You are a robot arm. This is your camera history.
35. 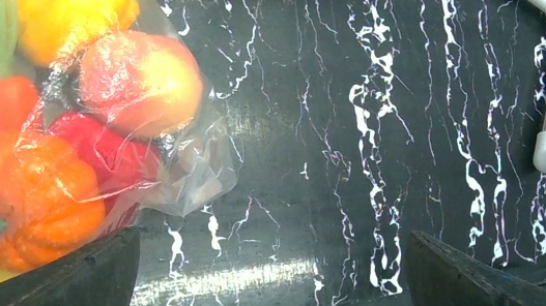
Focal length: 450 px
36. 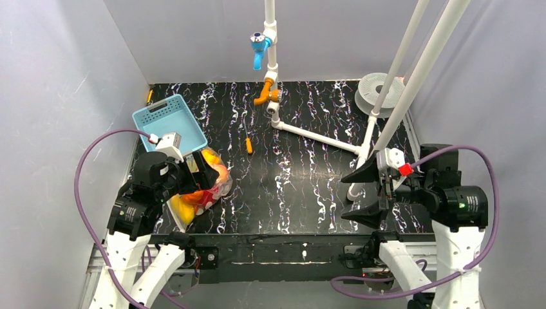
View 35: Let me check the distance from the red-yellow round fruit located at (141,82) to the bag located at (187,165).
6.4 centimeters
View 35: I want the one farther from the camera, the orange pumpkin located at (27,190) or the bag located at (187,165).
the bag
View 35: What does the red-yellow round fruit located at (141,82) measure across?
7.8 centimeters
